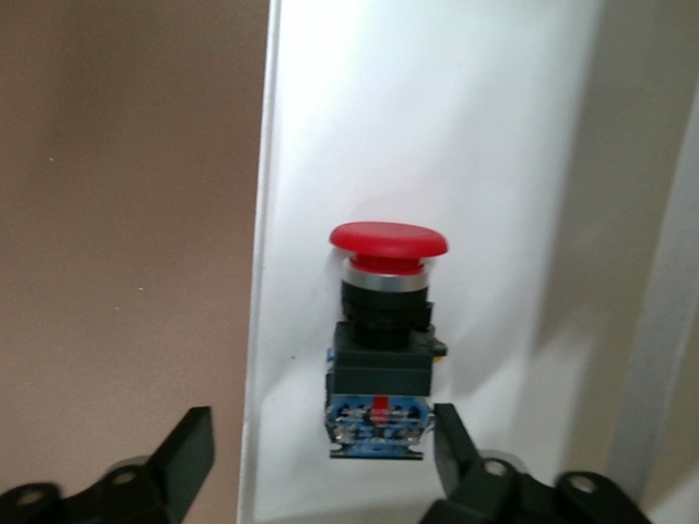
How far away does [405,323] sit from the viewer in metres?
0.194

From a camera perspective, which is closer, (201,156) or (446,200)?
(446,200)

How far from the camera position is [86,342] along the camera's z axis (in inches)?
13.17

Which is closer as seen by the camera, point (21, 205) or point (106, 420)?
point (21, 205)

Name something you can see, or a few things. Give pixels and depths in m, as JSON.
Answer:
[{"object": "small red button", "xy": [388, 329], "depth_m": 0.192}]

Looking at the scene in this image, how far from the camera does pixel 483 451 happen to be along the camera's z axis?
27.1cm

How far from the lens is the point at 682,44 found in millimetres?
232

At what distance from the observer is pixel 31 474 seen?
14.25 inches

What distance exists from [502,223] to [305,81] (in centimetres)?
13.6

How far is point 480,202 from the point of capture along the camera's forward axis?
0.241 metres

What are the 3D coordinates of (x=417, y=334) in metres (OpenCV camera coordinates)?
(0.031, 0.033, 0.198)

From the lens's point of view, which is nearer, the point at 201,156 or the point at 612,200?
the point at 612,200

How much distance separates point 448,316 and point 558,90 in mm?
140

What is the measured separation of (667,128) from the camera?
241 mm

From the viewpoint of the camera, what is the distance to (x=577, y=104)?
0.233 meters

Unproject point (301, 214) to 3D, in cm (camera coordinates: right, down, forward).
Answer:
(-2.8, -2.8, 24.0)

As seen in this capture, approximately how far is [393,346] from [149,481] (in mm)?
113

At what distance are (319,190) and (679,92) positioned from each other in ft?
0.695
